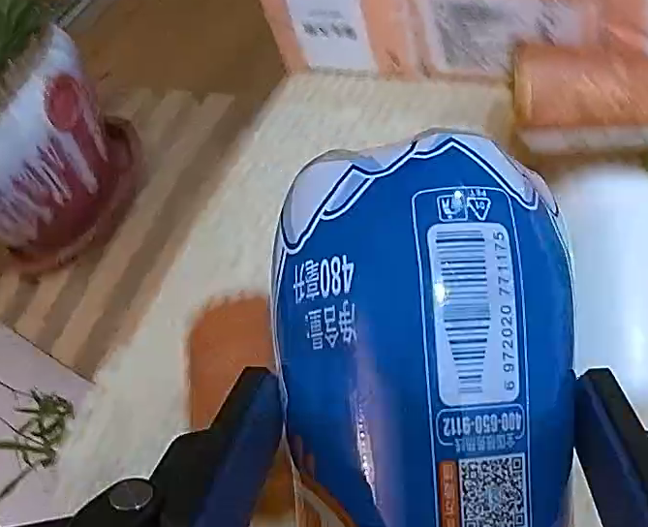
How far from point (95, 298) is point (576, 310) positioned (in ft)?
1.08

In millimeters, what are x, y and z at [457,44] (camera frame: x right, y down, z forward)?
(77, -130, 331)

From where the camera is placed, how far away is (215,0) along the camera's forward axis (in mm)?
1169

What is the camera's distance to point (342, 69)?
15.46 inches

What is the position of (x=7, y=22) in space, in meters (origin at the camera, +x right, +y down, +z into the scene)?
(-0.219, -0.153, 0.337)

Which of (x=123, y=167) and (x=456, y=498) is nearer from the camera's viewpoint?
(x=456, y=498)

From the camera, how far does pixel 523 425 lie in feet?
0.30

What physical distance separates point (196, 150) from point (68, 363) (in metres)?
0.19

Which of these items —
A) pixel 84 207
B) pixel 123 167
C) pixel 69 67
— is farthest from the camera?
pixel 123 167

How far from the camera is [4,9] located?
12.99 inches

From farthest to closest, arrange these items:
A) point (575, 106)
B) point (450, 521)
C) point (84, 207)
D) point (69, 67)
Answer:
point (84, 207) → point (69, 67) → point (575, 106) → point (450, 521)

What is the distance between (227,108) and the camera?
46.5 cm

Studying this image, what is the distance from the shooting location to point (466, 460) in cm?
9.0

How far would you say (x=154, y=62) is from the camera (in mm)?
1112

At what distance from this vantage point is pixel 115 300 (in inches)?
15.63

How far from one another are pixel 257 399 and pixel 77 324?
13.15 inches

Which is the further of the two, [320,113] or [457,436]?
[320,113]

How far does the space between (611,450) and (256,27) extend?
1.08 metres

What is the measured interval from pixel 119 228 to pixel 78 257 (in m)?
0.04

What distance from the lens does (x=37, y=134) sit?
34.2 centimetres

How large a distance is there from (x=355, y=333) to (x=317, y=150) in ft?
0.92

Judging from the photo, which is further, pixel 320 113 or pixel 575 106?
pixel 320 113

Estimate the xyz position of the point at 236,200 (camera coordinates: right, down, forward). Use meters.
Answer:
(-0.055, -0.039, 0.370)
